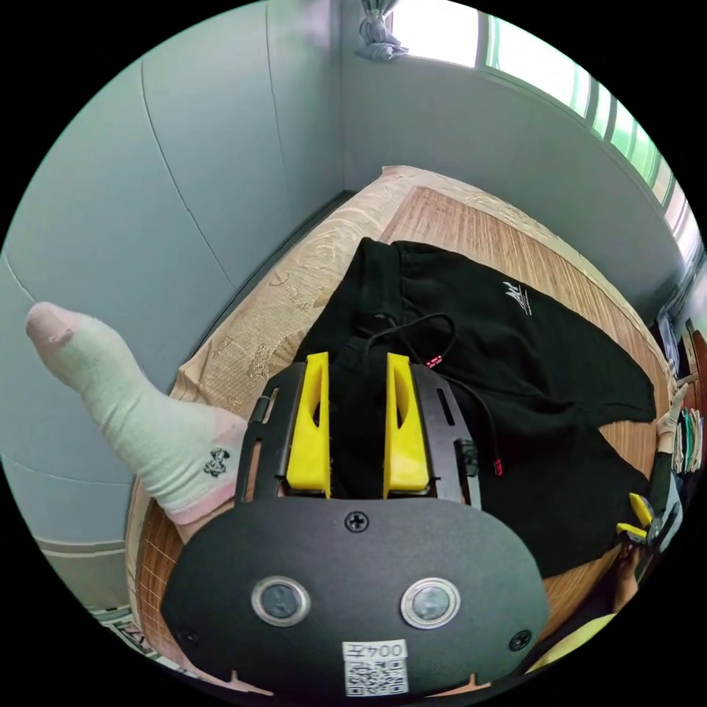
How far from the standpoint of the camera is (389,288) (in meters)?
0.268

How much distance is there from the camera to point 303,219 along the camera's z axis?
1205 mm

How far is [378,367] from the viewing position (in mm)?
221

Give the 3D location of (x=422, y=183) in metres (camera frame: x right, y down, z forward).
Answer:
(0.203, -0.546, 0.479)

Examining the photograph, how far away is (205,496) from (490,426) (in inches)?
11.26

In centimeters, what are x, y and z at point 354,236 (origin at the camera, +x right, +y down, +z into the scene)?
(-0.4, -21.6, 32.5)

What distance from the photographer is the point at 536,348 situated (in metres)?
0.272

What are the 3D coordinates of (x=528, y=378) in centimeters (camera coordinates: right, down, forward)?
(26.7, 2.9, 25.4)

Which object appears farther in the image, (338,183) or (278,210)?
(338,183)

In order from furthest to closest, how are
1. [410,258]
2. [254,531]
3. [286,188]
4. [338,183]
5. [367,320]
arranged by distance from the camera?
[338,183] > [286,188] > [410,258] > [367,320] > [254,531]

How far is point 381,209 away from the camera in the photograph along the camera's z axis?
0.376 meters

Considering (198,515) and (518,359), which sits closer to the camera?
(198,515)

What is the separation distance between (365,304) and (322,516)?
0.783 ft

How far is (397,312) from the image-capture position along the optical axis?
253mm

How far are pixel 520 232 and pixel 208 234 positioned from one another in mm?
1177

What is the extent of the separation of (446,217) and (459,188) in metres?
0.265

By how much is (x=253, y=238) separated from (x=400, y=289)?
1.043 m

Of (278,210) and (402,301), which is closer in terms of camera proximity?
(402,301)

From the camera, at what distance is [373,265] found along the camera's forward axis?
0.279m

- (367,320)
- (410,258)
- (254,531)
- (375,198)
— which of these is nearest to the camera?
(254,531)

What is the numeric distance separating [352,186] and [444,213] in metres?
1.515

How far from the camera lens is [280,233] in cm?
109.2

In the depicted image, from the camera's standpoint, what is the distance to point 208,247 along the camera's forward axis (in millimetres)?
693
